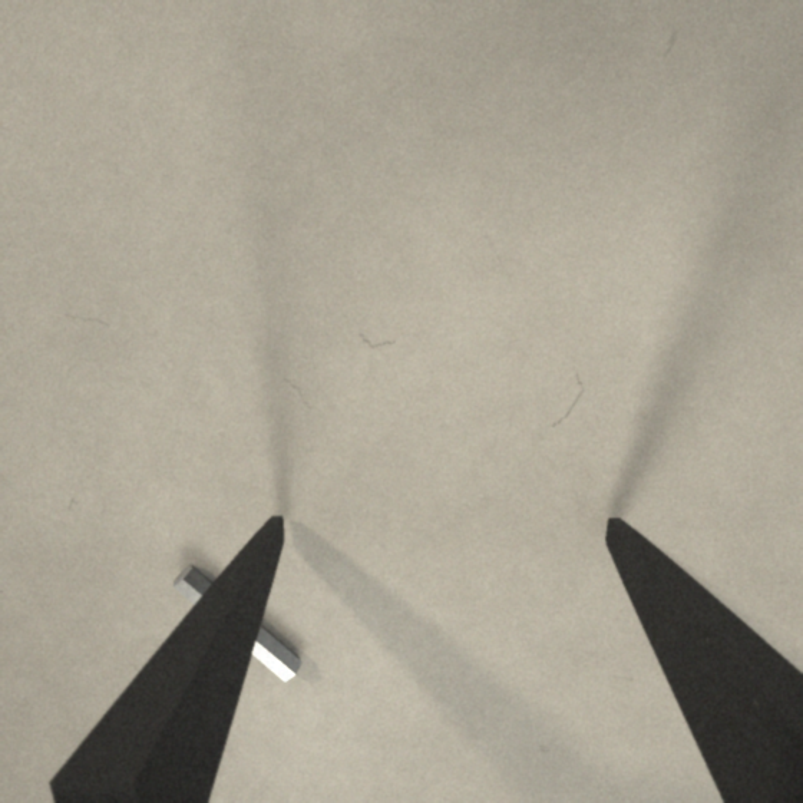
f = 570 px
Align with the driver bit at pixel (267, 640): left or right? left
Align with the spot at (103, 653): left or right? left
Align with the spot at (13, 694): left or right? left
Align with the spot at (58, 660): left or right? left
